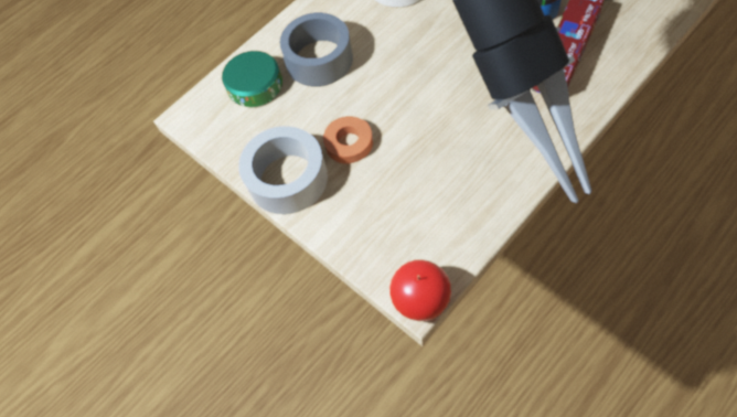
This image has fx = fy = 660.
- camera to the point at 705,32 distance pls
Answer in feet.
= 6.4
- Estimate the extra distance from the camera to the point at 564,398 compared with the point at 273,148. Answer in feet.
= 2.0
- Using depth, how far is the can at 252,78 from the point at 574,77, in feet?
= 1.5
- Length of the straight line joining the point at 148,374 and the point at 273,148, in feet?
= 3.2
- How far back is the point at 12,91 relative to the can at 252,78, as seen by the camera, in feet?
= 3.9
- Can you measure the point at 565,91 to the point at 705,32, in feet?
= 5.3
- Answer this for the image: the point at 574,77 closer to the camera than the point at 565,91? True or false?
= false
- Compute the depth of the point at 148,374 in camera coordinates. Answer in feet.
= 5.4
